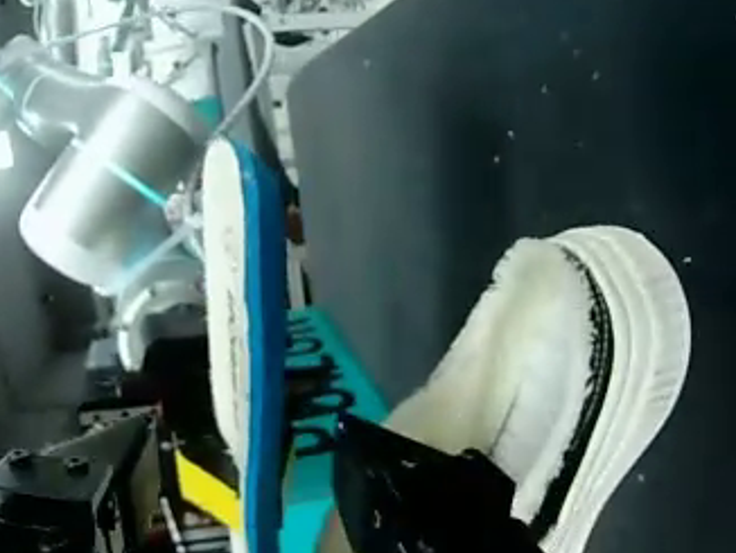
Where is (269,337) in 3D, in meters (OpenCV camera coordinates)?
(-0.021, 0.013, 0.103)

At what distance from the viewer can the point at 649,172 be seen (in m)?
0.147

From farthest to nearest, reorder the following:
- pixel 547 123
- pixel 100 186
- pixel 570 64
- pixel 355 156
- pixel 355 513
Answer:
pixel 355 156
pixel 100 186
pixel 547 123
pixel 570 64
pixel 355 513

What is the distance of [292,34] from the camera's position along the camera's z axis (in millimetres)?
1221

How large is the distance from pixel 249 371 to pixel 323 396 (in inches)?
16.50

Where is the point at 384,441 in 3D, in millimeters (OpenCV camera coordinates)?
(5, 35, 99)

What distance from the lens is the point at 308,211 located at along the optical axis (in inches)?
27.31

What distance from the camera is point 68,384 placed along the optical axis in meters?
4.345

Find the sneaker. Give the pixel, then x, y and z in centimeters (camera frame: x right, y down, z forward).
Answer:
[570,353], at (6.5, 2.4, 14.1)

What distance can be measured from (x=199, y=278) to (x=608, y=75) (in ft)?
0.952

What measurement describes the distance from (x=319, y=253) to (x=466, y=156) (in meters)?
0.434

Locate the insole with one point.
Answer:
(242, 378)

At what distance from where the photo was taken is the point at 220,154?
11.2 cm

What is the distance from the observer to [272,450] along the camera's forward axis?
11.1 centimetres

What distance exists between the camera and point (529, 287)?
165 mm

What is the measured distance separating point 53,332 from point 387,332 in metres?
5.178

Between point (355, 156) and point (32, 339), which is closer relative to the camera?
point (355, 156)

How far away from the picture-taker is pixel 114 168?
31.6 cm

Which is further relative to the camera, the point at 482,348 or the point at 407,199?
the point at 407,199
